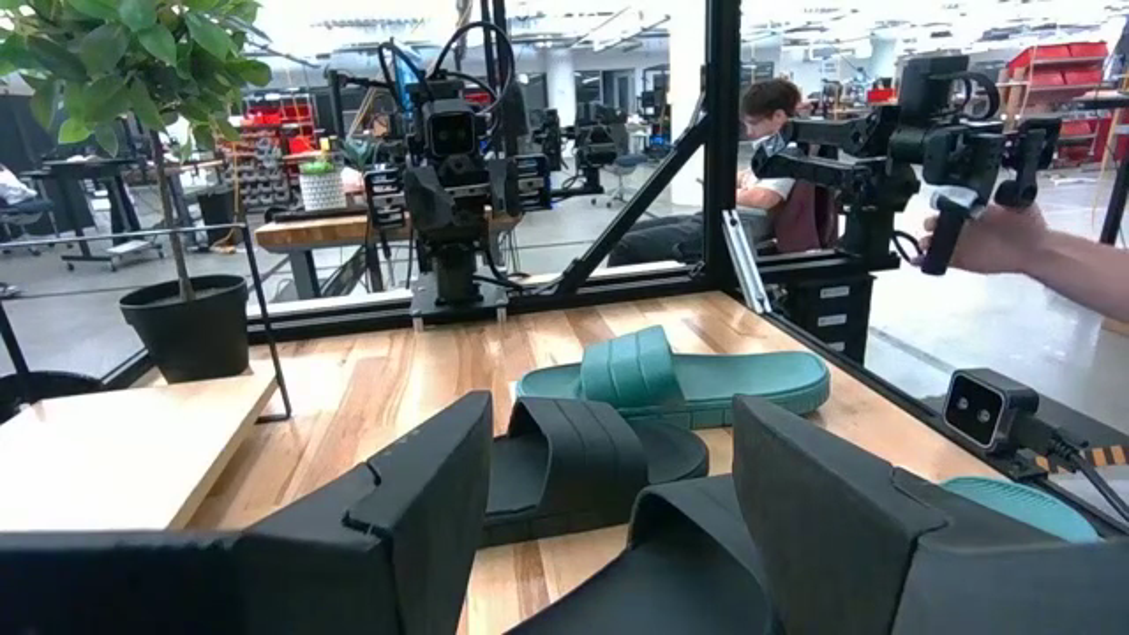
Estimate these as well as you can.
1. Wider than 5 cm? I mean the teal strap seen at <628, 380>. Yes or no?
yes
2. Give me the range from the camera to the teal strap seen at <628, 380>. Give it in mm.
462 mm
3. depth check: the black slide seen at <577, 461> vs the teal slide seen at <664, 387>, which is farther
the teal slide
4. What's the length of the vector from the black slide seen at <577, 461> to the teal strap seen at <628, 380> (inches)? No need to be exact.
5 in
